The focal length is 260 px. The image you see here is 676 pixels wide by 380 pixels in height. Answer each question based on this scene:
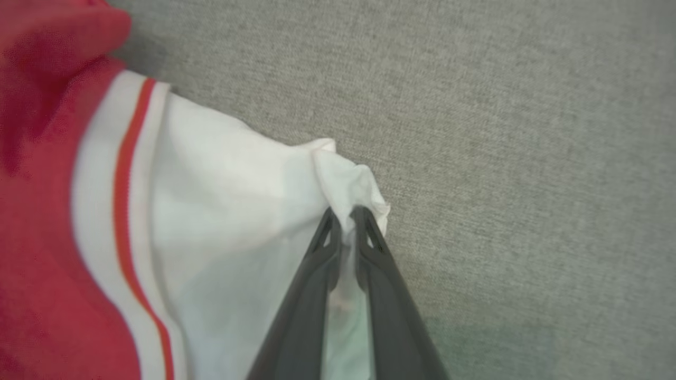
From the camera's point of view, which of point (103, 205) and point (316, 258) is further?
point (103, 205)

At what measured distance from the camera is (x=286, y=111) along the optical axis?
10.0cm

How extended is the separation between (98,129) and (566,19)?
0.636 ft

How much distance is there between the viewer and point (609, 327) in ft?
0.320

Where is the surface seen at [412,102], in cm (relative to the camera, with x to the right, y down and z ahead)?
(2.9, -3.3, 9.9)

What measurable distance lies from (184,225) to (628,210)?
0.177 metres

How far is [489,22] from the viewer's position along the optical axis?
0.101 meters

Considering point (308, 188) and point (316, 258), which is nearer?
point (316, 258)

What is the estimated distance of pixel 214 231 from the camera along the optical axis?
100mm

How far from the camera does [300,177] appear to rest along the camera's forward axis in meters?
0.097

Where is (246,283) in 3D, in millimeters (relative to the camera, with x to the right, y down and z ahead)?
(-34, 36, 97)

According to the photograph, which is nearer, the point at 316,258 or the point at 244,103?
the point at 316,258

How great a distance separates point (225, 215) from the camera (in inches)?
3.92

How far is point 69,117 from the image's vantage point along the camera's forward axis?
0.320 ft

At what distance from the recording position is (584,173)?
9.9cm

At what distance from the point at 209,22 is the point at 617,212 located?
0.179 m

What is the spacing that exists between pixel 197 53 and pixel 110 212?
7.1cm

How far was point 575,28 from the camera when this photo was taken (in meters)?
0.101

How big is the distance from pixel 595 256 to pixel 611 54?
0.084 m

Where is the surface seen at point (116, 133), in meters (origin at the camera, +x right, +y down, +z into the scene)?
(-0.086, -0.021, 0.099)

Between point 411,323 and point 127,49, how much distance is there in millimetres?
141
